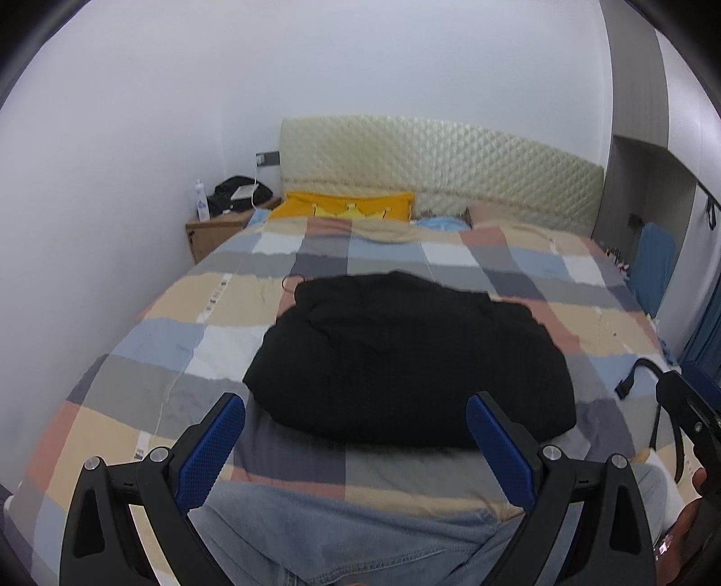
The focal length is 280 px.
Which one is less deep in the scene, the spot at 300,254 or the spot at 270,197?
spot at 300,254
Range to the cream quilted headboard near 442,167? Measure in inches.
43.6
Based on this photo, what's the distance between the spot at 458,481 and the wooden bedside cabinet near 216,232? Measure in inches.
53.7
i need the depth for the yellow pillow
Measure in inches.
43.8
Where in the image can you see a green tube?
Not in this picture
